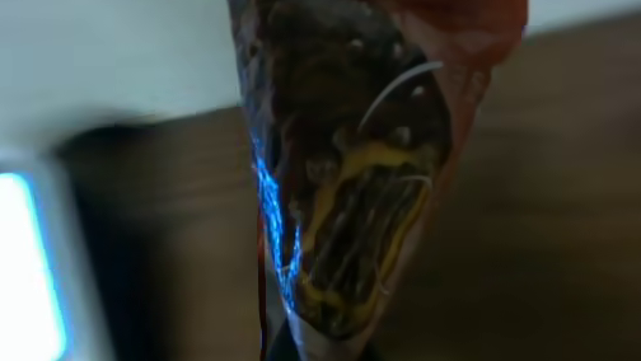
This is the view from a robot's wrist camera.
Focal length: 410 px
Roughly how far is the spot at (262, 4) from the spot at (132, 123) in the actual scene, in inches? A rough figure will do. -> roughly 8 in
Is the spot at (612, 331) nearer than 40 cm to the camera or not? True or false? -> True.
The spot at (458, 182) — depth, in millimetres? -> That's 222 mm.
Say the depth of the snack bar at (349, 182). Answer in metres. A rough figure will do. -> About 0.07 m.
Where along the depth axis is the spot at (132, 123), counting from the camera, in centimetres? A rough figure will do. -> Looks like 25 cm.
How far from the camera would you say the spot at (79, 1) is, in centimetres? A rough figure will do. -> About 17 cm from the camera.
